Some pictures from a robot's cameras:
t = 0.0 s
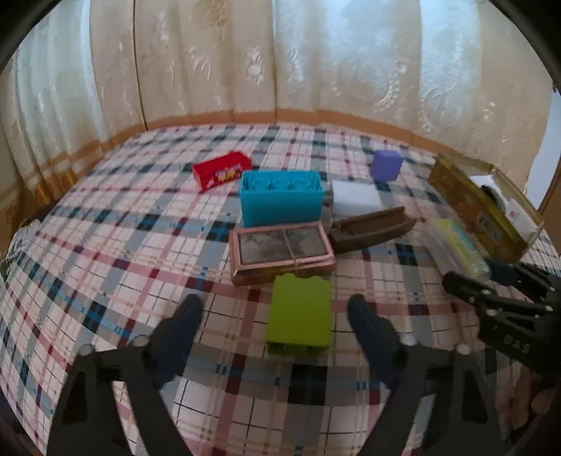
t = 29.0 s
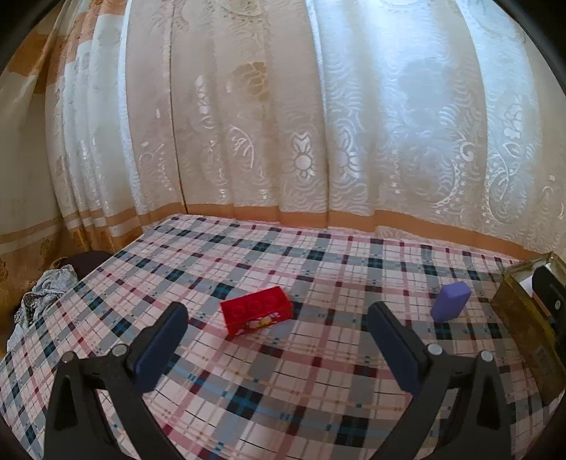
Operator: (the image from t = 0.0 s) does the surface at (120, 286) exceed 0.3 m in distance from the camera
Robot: No.
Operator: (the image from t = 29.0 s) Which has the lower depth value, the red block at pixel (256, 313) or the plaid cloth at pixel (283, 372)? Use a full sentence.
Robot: The red block at pixel (256, 313) and the plaid cloth at pixel (283, 372) differ in depth, and the closer of them is the plaid cloth.
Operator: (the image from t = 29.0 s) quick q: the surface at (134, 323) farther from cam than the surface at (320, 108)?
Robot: No.
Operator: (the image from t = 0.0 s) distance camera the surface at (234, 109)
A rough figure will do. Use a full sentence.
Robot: The image puts the surface at (234, 109) at a depth of 0.36 m.
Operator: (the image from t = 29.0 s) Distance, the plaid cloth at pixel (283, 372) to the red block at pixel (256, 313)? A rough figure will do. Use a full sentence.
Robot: A straight line from the plaid cloth at pixel (283, 372) to the red block at pixel (256, 313) would be 0.06 m long.
